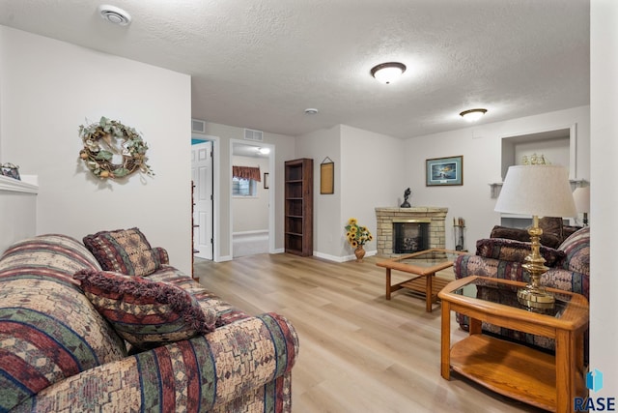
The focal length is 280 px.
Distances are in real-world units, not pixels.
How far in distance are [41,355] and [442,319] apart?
1819mm

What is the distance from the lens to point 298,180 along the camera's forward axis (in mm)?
5719

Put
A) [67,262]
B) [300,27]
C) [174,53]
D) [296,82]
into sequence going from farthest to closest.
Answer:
[296,82], [174,53], [300,27], [67,262]

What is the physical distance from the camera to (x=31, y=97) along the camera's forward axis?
7.55 ft

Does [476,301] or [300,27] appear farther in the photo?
[300,27]

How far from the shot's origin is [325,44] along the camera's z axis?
96.8 inches

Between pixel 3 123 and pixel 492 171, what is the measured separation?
6269mm

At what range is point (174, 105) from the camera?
2986mm

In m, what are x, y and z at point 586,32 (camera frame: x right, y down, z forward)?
(2.19, -1.37, 2.23)

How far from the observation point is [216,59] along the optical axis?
271 cm

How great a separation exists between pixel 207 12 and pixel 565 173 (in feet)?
8.09

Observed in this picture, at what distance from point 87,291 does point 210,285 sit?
2.81 meters

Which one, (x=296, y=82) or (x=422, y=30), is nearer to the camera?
(x=422, y=30)

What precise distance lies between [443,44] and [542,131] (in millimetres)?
3196

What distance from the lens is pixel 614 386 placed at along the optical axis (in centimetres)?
80

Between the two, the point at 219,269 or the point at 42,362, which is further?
the point at 219,269

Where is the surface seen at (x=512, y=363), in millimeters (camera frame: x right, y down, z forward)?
(1234, 950, 1723)

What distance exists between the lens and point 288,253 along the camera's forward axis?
570 centimetres

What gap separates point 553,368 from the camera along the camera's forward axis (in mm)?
1639

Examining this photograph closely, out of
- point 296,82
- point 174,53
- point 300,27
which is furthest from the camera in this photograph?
point 296,82

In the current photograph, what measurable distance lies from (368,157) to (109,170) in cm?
423

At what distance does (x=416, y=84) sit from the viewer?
130 inches

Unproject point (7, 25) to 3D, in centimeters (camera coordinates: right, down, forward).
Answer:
(-235, -140, 221)
